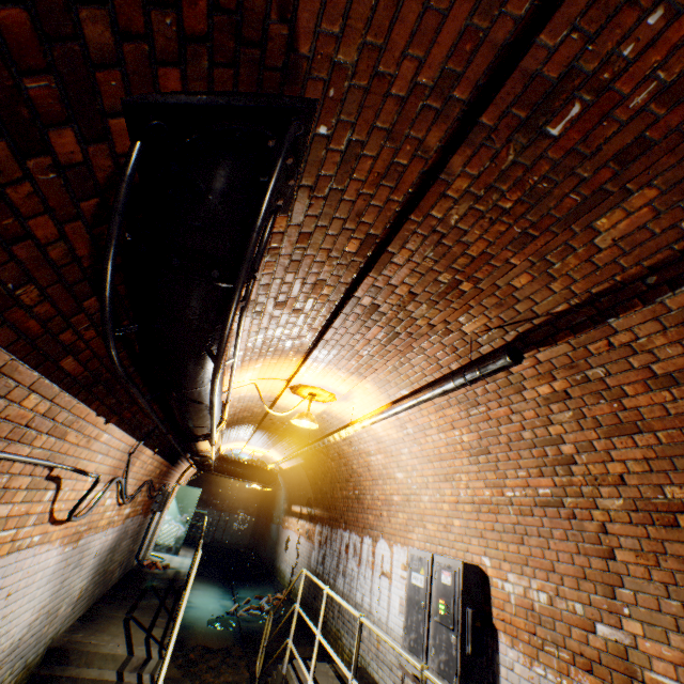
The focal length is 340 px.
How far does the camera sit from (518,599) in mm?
3484

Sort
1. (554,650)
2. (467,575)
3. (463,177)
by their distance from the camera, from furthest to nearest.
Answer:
(467,575) > (554,650) > (463,177)

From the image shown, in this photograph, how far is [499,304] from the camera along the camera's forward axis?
107 inches

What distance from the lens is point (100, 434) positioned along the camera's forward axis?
324 centimetres

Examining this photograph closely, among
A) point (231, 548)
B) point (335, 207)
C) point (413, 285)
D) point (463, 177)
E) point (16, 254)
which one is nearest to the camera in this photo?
point (16, 254)

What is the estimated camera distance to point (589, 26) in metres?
1.20

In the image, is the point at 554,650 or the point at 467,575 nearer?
the point at 554,650

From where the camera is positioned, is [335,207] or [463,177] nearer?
[463,177]

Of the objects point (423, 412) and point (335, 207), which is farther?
point (423, 412)

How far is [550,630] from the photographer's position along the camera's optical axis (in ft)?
10.2

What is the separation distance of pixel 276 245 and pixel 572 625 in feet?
13.1

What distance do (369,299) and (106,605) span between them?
288 inches

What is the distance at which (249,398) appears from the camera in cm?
630

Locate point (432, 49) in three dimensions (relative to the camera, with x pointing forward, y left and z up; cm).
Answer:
(137, -36, 117)

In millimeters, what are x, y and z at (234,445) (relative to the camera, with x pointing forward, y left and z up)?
(12719, 3994, -3835)

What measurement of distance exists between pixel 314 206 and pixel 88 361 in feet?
5.84

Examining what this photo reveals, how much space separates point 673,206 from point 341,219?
69.2 inches

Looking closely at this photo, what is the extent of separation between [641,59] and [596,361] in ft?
6.27

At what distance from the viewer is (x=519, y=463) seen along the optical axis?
3.51 m

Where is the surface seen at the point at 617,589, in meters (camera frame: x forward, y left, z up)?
(2.70, -2.17, -1.95)

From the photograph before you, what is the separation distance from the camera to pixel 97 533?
4719 millimetres

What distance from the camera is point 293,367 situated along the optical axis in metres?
4.87

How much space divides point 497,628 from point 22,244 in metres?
5.03
